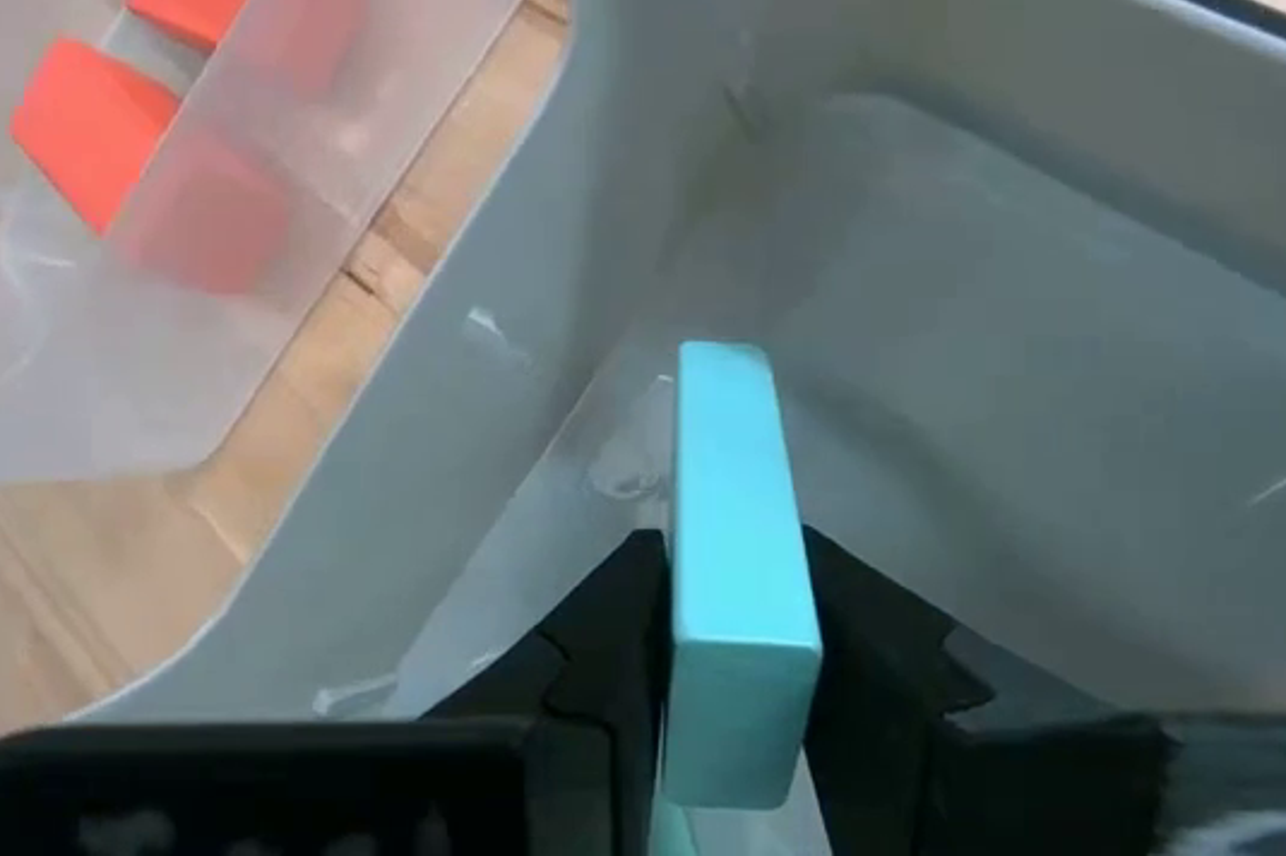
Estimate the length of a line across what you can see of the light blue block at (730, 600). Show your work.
Actual size ≈ 1.5 cm
Edge pixels: (671, 597), (813, 605)
Apparent size = √((813 − 671)² + (605 − 597)²) = 142 px
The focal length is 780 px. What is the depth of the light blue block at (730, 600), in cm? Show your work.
Distance from the camera = focal length × actual size / apparent size = 780 × 1.5 / 142 = 8.2 cm
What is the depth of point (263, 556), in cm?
12.8
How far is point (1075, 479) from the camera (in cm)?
13.2
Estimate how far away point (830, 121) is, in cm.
15.1
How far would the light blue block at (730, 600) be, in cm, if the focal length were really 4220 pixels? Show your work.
Distance from the camera = focal length × actual size / apparent size = 4220 × 1.5 / 142 = 44.6 cm
